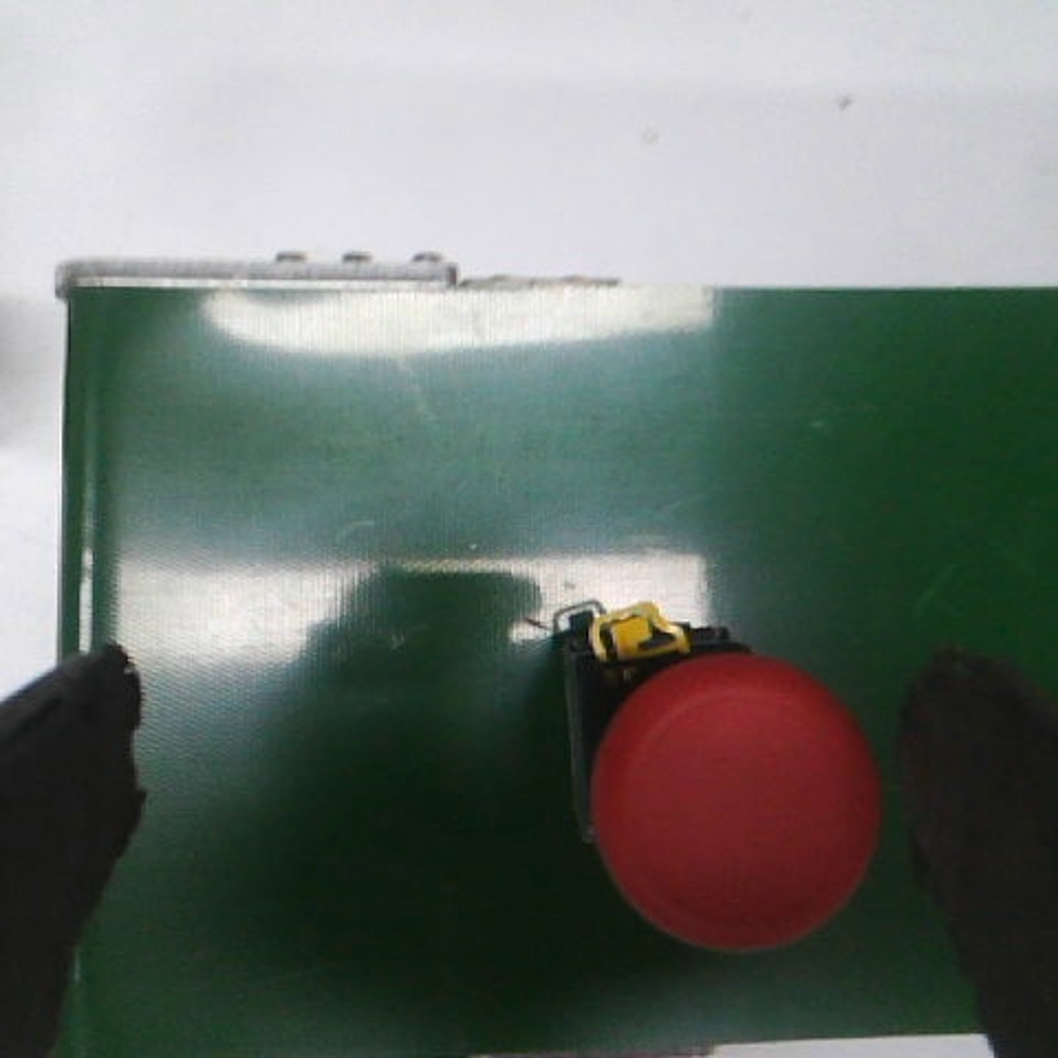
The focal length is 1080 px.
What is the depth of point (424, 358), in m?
0.217
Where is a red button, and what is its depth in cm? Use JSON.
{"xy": [737, 787], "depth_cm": 13.6}
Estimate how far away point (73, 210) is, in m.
0.286
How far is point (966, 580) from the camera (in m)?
0.220
